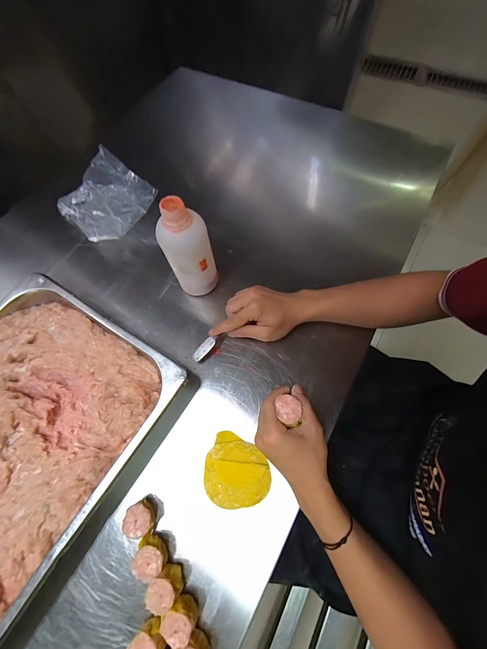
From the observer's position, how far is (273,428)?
320 millimetres

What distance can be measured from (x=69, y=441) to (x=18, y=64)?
4.718 feet

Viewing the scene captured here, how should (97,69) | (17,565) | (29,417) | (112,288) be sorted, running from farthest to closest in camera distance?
(97,69)
(112,288)
(29,417)
(17,565)

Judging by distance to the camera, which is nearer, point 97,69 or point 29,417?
point 29,417

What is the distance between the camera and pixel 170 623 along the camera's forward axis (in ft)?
0.958

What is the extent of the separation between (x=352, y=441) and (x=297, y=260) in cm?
196.2

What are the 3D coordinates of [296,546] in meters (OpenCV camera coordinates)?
(0.081, 0.339, 0.390)

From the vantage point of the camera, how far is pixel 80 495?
0.326m

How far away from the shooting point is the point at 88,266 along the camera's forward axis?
51.4 centimetres

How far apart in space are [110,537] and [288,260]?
85.81 inches

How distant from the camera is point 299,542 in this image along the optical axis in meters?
0.391

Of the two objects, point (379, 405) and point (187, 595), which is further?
point (379, 405)

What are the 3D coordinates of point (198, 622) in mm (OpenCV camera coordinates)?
(-55, 367, 315)

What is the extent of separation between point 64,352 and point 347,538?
0.456 meters

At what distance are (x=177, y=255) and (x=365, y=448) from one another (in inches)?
16.14

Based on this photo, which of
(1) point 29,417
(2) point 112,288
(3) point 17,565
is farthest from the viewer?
(2) point 112,288

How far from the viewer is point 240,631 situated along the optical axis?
0.308 metres

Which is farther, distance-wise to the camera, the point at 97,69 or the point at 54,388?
the point at 97,69

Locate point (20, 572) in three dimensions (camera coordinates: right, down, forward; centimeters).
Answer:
(-26.5, 29.4, 30.4)

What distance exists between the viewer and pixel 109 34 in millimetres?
1227

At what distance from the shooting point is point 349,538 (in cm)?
29.6

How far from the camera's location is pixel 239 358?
1.409ft

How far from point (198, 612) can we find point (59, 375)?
0.378 meters
